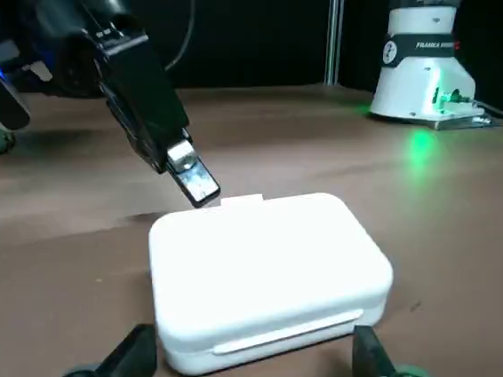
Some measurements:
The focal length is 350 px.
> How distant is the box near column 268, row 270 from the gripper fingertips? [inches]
About 1.1 inches straight-line.
